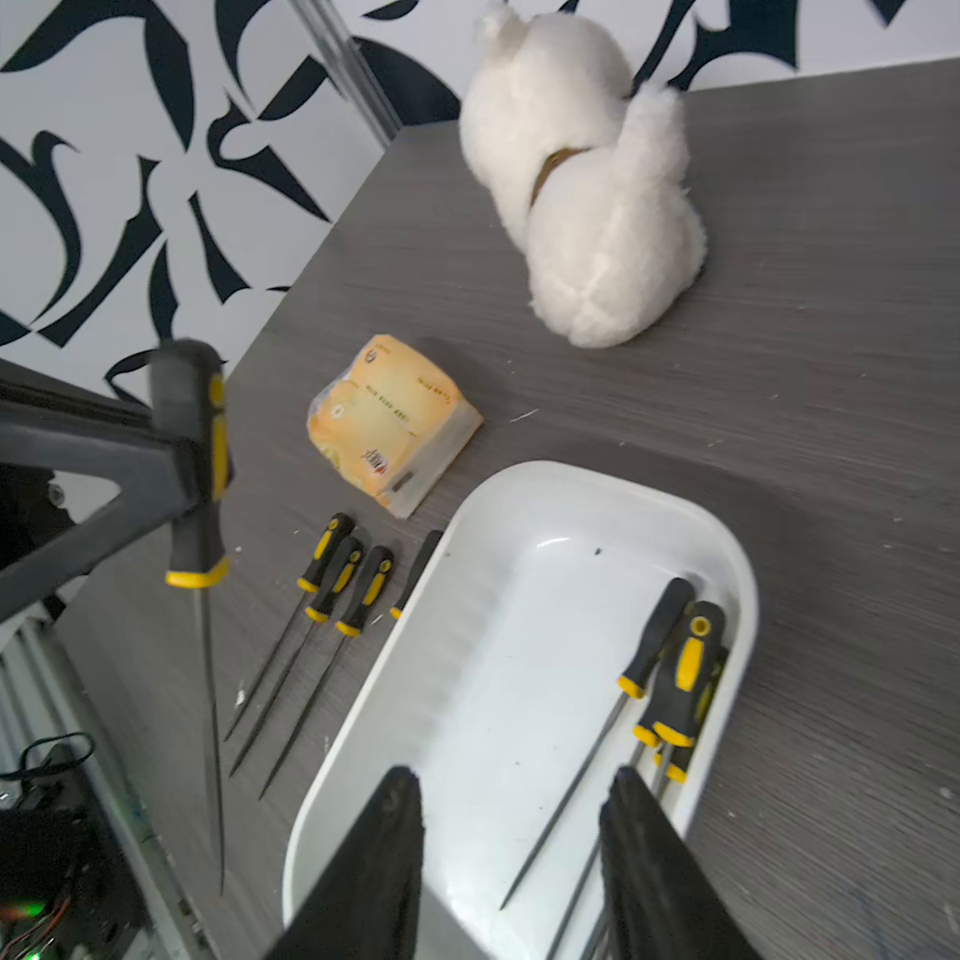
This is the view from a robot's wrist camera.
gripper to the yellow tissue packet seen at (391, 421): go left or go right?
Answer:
Left.
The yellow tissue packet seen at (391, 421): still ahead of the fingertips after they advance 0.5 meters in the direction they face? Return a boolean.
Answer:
false
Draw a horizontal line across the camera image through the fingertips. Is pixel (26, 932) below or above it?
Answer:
Below.
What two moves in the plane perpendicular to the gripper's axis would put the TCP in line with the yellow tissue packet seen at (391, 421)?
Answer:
0.099 meters to the left, 0.052 meters down.
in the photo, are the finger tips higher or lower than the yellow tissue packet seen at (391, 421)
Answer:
Lower.
